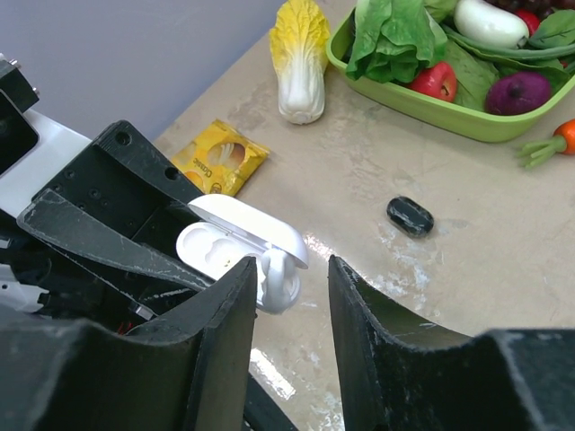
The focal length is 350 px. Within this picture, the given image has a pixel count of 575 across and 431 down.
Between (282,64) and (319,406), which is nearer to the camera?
(319,406)

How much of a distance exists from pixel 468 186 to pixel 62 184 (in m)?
0.47

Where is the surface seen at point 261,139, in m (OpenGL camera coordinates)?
(-0.059, 0.146, -0.636)

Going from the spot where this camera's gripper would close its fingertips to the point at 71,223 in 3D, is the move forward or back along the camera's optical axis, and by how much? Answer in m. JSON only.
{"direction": "forward", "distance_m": 0.023}

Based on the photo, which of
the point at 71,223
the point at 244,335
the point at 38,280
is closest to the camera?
the point at 244,335

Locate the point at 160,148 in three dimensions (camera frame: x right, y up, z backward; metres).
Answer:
(-0.269, 0.145, -0.705)

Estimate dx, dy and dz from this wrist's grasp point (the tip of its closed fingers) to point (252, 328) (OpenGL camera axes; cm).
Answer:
(-1.4, -2.0, 2.5)

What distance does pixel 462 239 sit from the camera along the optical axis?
0.46 metres

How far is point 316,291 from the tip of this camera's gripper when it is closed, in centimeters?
34.5

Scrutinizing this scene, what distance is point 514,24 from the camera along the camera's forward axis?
48.3 cm

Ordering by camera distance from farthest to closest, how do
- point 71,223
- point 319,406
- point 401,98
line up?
point 401,98, point 319,406, point 71,223

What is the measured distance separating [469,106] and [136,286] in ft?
1.67

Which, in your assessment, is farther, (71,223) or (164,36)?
(164,36)

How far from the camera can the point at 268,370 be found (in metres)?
0.46

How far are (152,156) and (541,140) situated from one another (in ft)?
1.56

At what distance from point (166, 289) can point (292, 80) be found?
1.535 ft

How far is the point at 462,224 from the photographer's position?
46.6cm

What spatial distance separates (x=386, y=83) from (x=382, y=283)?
28.3 centimetres

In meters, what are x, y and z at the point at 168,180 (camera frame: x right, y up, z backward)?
(-0.070, 0.023, -0.196)

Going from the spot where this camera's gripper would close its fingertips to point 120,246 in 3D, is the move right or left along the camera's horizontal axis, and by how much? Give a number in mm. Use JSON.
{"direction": "left", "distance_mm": 85}

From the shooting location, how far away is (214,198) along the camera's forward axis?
0.17 meters

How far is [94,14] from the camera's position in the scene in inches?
22.29

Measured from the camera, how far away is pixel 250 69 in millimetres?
732

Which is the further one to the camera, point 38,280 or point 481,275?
point 481,275

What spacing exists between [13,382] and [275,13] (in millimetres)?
908

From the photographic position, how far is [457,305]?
425 mm

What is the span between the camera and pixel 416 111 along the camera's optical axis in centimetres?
52.7
